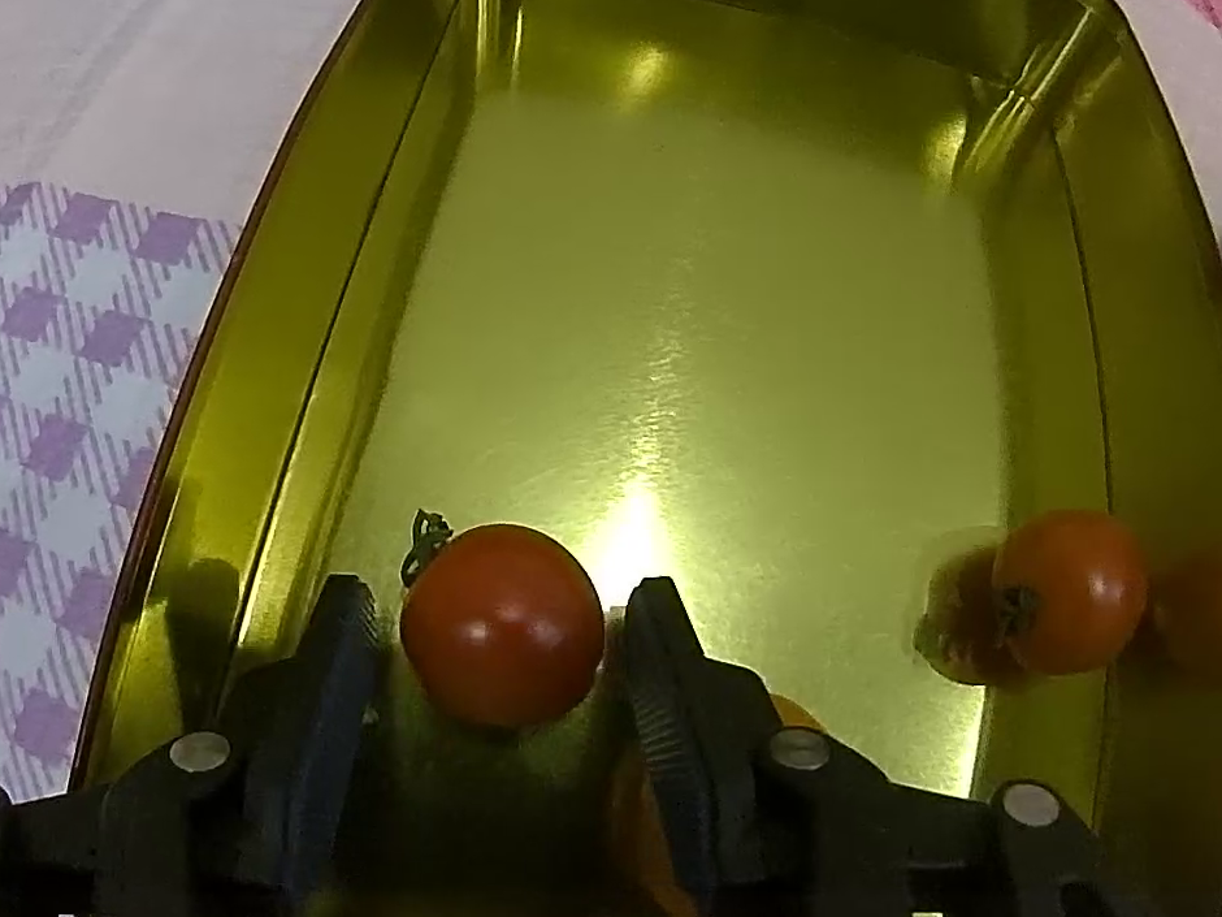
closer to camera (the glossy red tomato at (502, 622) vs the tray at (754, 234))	glossy red tomato
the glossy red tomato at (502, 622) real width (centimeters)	3
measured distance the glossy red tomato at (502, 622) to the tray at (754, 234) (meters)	0.10
